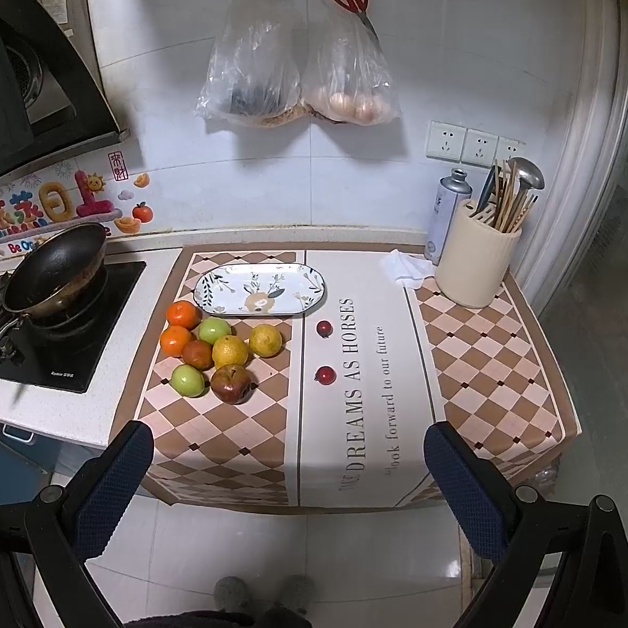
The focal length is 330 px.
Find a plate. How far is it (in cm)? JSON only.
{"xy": [258, 289], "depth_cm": 70.0}
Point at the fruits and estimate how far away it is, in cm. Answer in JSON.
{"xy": [218, 349], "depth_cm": 54.8}
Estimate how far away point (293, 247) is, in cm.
80.4
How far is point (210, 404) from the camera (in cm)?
53.2
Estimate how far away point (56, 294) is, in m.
0.523
